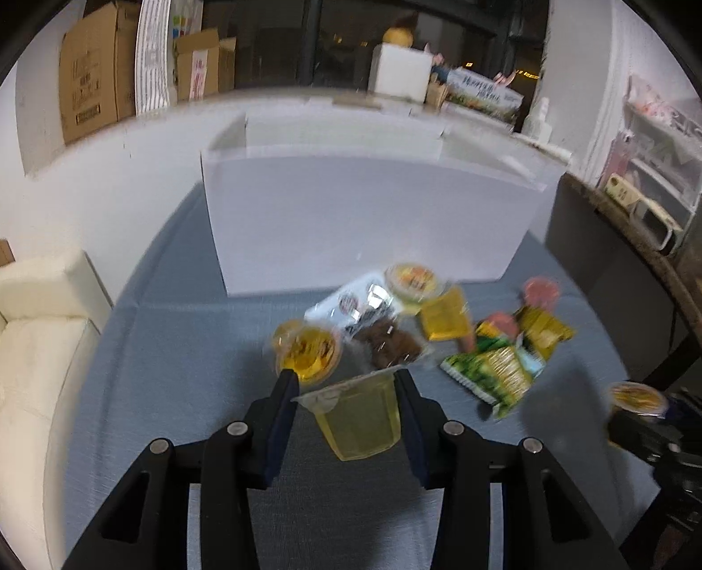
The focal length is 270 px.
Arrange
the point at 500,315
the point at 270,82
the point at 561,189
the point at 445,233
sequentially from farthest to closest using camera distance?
the point at 270,82, the point at 561,189, the point at 445,233, the point at 500,315

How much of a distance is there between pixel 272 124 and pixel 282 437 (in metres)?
0.342

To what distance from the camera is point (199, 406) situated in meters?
0.142

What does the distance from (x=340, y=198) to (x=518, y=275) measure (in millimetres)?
248

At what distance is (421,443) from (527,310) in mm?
191

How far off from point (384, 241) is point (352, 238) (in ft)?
0.086

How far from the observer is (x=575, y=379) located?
0.189 metres

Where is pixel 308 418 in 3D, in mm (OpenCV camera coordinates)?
(-26, 80, 150)

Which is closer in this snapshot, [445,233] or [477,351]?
[477,351]

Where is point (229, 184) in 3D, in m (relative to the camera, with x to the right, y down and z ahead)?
(-0.074, -0.063, 0.149)

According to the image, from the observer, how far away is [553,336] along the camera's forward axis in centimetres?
17.8

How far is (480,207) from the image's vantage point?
203 mm

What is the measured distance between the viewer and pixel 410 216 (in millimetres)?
196

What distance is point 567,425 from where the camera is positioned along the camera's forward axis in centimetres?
15.4

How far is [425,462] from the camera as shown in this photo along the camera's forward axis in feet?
0.201

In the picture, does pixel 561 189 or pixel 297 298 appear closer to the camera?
pixel 297 298

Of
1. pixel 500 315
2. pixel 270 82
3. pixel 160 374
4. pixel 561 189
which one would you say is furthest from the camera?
pixel 270 82

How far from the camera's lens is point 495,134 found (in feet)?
1.492

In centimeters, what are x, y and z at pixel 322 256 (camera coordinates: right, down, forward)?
(-2.2, -2.2, 20.6)

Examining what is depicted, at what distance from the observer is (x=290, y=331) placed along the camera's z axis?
0.152m

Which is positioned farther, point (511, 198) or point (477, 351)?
point (511, 198)

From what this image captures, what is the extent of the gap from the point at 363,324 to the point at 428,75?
83.7cm

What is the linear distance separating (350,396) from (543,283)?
25.0 cm
